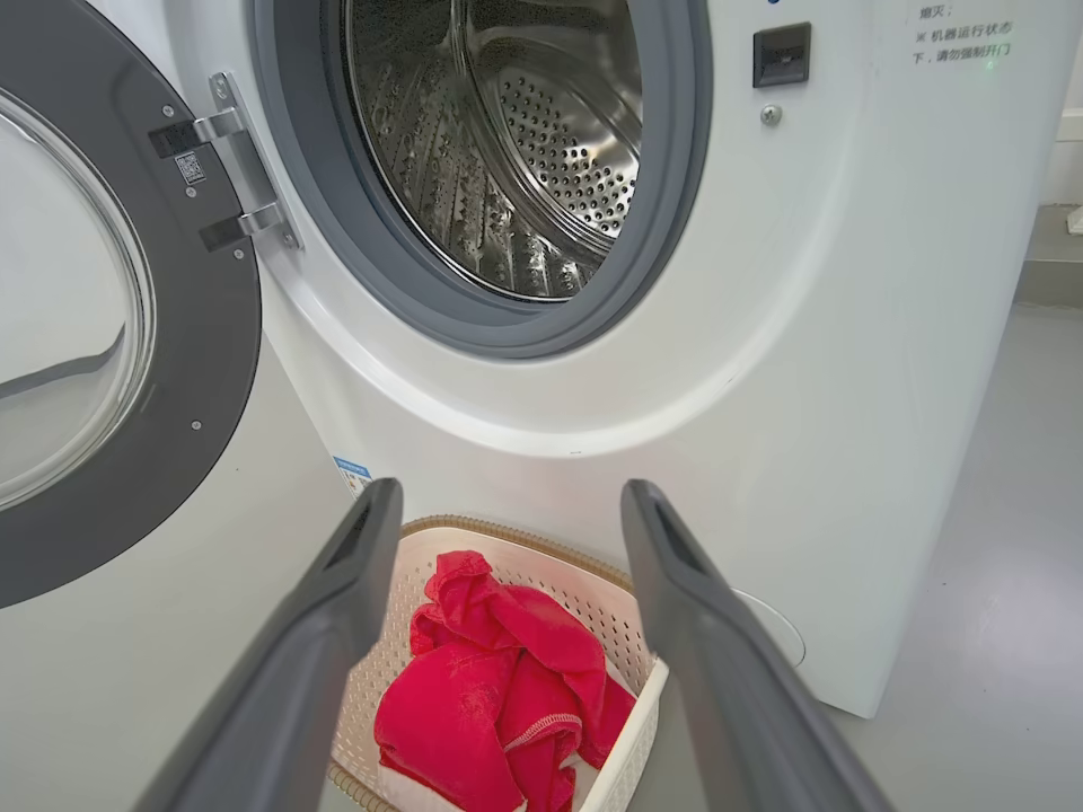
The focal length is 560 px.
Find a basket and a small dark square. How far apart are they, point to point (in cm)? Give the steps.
Basket: at (581, 582), depth: about 50.1 cm
Small dark square: at (782, 43), depth: about 23.5 cm
Offset in the image plane: about 30.1 cm
Depth offset = 50.1 - 23.5 = 26.6 cm
Distance = sqrt(offset in the image plane^2 + depth offset^2) = sqrt(30.1^2 + 26.6^2) = 40.2 cm
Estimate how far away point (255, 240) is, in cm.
52.9
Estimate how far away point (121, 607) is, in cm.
82.4
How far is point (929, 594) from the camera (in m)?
0.54
